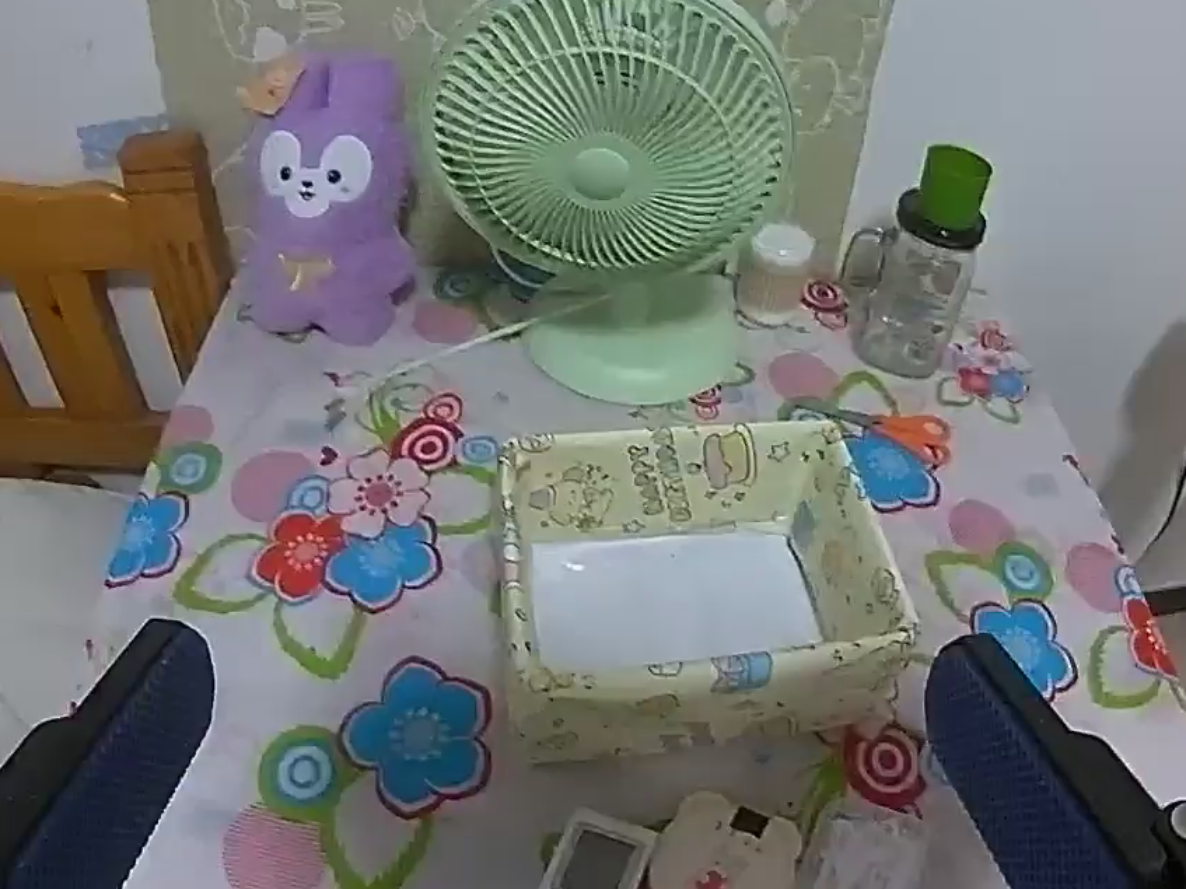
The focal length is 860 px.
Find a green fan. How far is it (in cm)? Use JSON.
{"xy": [611, 112], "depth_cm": 44.0}
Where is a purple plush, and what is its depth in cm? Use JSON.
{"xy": [331, 163], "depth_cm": 61.2}
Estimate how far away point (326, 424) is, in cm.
61.0
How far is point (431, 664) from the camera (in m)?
0.472
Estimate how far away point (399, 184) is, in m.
0.638
